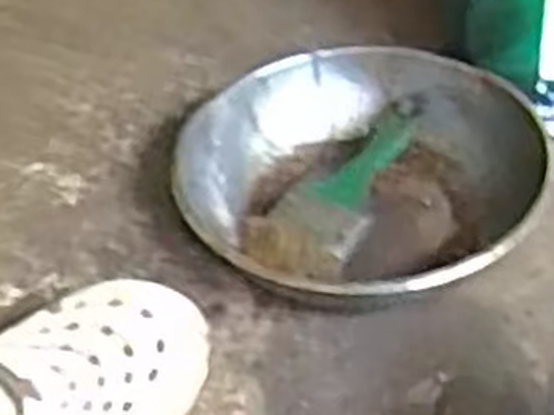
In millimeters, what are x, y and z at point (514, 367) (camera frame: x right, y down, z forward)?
(146, 98, 705)

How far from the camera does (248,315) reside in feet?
2.489

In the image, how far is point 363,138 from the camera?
0.858 meters

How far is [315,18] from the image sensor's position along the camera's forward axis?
3.319 ft

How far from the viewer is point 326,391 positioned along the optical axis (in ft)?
2.297

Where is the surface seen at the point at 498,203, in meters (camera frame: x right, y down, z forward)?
(0.156, -0.003, 0.810)

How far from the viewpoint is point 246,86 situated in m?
0.857

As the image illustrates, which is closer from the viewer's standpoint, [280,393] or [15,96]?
[280,393]

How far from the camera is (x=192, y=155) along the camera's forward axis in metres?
0.813

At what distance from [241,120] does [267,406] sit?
0.236m

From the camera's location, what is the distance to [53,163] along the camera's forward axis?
2.932ft

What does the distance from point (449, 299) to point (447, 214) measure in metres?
0.094

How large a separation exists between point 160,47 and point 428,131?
0.283 m

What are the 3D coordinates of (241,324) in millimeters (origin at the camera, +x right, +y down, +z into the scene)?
(-22, 74, 749)

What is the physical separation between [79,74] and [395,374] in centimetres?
42.4

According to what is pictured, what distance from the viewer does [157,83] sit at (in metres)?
0.964

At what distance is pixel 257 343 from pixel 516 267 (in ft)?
0.582

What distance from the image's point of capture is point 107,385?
25.78 inches

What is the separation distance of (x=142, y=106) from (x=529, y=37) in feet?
1.043
